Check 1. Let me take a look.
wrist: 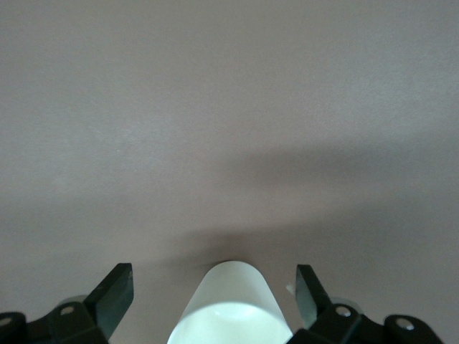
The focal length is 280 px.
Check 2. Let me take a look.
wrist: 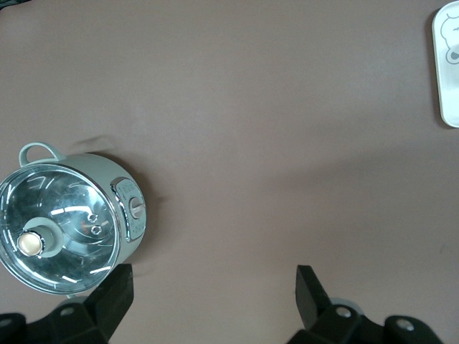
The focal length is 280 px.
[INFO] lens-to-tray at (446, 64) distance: 51 cm.
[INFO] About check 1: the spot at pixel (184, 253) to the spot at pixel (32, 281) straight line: 13 cm.
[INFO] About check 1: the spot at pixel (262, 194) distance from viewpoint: 23 cm.
